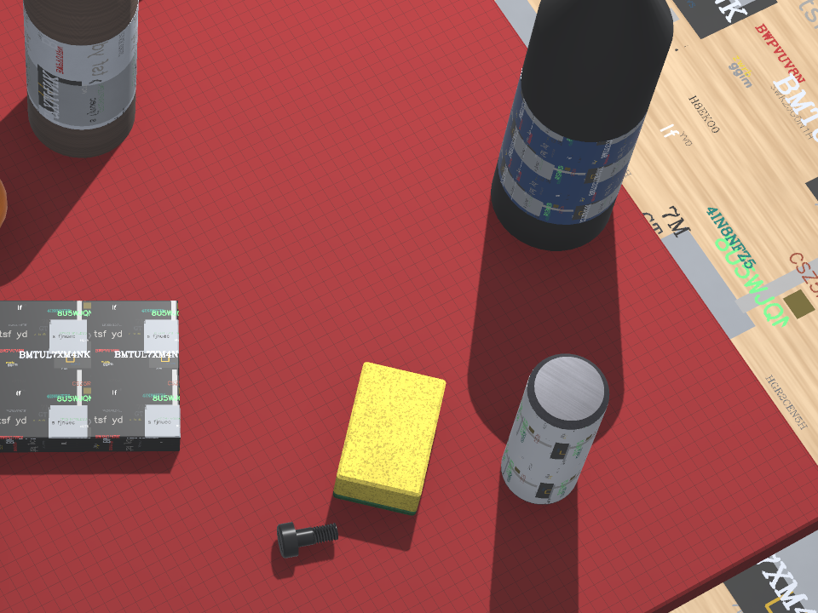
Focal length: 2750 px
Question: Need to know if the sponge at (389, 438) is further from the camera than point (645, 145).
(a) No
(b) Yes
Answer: (a) No

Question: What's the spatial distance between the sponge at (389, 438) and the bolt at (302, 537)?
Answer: 0.3ft.

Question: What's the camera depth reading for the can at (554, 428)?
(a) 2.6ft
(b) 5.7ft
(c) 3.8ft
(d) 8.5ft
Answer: (b) 5.7ft

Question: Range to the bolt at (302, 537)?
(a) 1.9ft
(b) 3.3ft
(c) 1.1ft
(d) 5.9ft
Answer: (d) 5.9ft

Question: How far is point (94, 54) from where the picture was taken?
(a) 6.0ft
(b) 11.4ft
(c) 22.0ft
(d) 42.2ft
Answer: (a) 6.0ft

